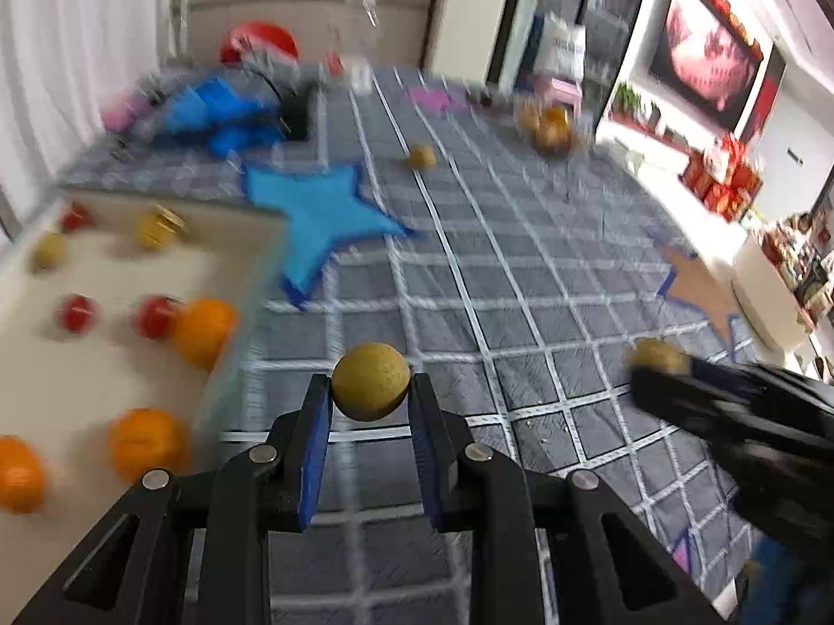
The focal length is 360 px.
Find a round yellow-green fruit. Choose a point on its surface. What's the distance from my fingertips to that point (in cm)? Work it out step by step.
Where the fingertips would meet: at (368, 389), depth ≈ 13.1 cm
Round yellow-green fruit: at (372, 375), depth ≈ 11.0 cm
Forward = object depth − fingertip depth = 11.0 − 13.1 = -2.1 cm
Right of the fingertips ≈ 0.1 cm
Down from the fingertips ≈ -1.0 cm
Distance = √(forward² + right² + down²) = √((-2.1)² + 0.1² + (-1.0)²) = 2.3 cm
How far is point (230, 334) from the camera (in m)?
0.156
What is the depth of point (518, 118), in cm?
41.0
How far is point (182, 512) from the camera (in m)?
0.060
